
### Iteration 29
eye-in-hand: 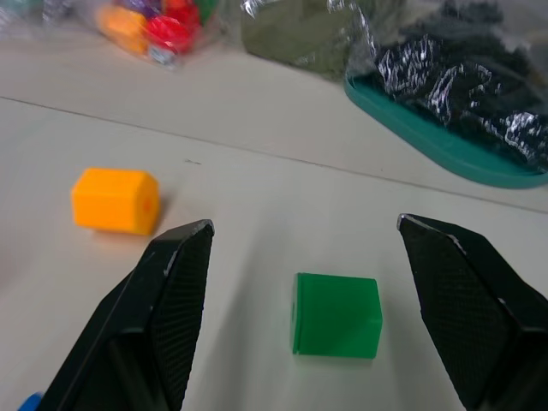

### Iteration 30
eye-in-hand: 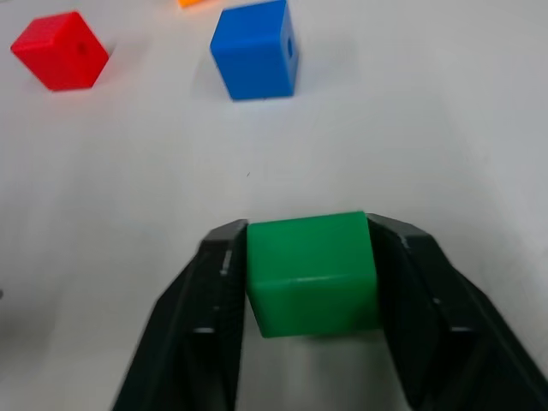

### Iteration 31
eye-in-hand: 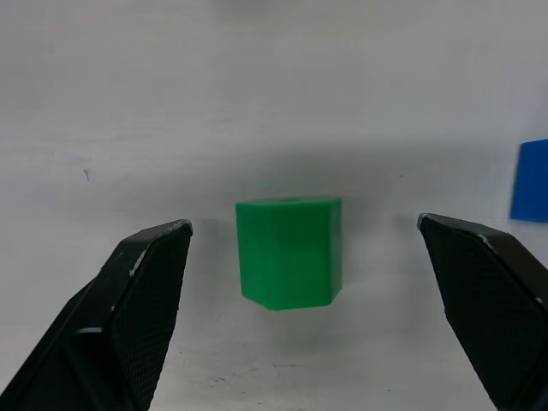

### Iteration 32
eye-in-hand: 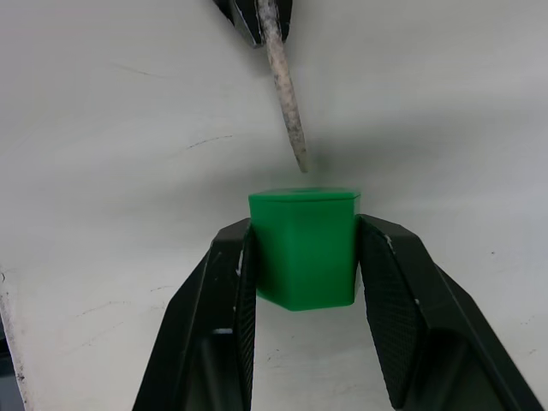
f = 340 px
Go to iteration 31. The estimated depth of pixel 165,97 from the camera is 4.2 inches.
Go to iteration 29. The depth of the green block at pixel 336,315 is 4.9 inches.
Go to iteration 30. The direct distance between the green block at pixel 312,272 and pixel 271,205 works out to 2.0 inches.
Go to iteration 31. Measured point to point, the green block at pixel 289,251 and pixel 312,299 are 0.6 inches apart.
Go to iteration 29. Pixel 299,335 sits 4.9 inches from the camera.
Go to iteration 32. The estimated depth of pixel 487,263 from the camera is 4.4 inches.
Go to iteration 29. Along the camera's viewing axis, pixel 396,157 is 10.0 inches out.
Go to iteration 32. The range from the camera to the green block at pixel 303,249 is 3.3 inches.
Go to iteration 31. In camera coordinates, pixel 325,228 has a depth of 3.5 inches.
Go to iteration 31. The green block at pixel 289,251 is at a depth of 3.5 inches.
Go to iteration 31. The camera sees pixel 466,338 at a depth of 3.2 inches.
